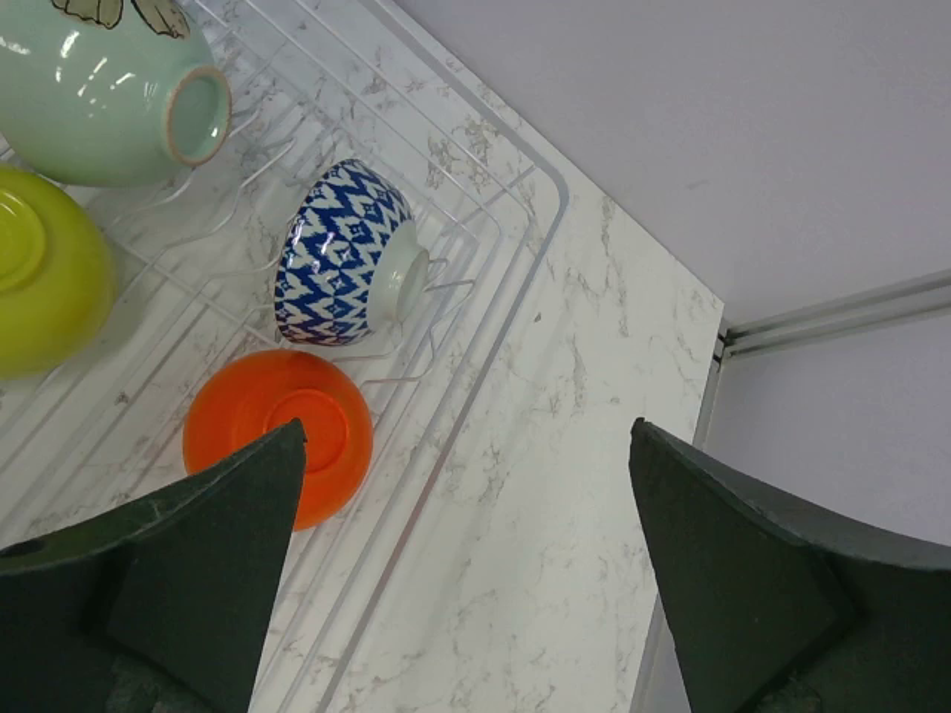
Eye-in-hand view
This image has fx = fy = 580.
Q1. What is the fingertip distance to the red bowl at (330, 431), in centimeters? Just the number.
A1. 19.0

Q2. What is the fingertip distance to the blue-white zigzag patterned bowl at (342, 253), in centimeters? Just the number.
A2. 18.4

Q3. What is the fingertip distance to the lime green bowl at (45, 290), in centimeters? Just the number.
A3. 23.6

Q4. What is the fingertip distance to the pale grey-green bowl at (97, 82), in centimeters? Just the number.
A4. 24.2

